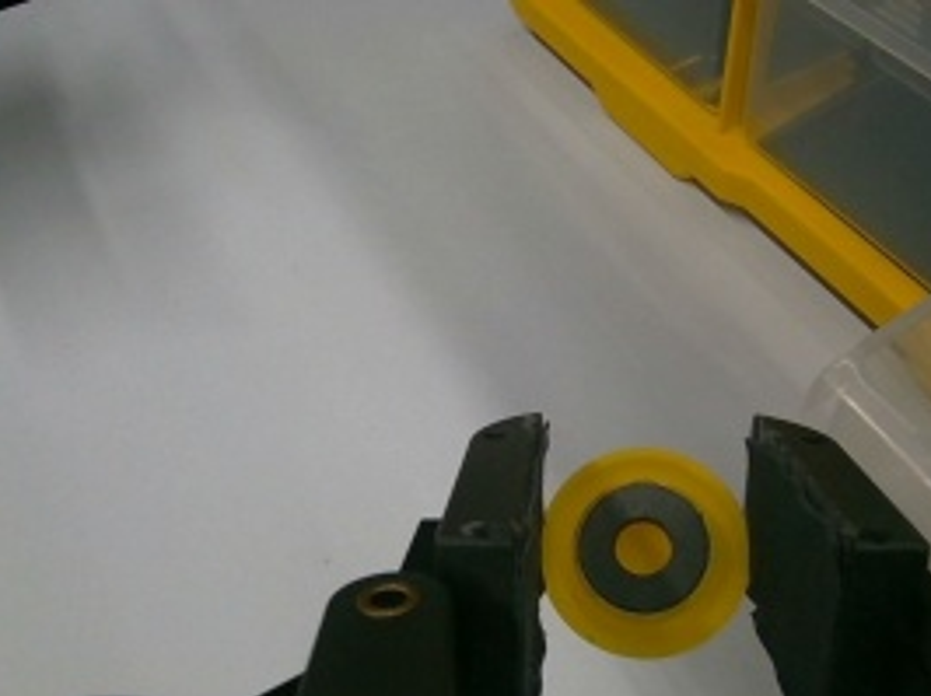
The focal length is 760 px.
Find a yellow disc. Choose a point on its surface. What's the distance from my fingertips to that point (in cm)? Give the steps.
Where the fingertips would meet: at (628, 477), depth ≈ 11.2 cm
Yellow disc: at (645, 634), depth ≈ 8.8 cm
Forward = object depth − fingertip depth = 8.8 − 11.2 = -2.4 cm
Right of the fingertips ≈ 0.0 cm
Down from the fingertips ≈ 1.6 cm
Total distance = √(forward² + right² + down²) = √((-2.4)² + 0.0² + 1.6²) = 2.9 cm
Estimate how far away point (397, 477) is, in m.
0.234
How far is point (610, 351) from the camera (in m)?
0.251
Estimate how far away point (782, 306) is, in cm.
25.6
